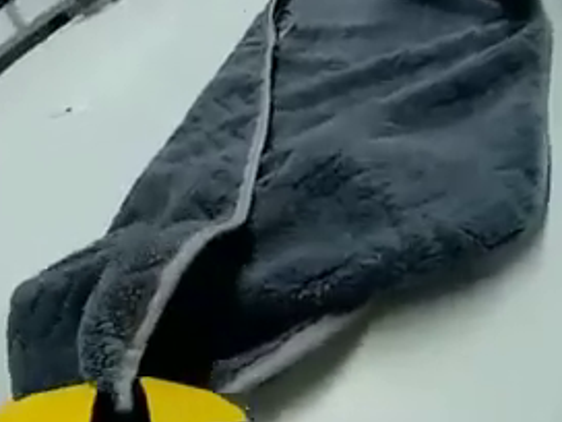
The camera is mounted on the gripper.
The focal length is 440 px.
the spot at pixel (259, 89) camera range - 32 centimetres
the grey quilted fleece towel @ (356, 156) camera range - 21 centimetres
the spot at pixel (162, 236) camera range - 16 centimetres
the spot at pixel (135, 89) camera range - 43 centimetres
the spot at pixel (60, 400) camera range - 9 centimetres
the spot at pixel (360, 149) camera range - 22 centimetres
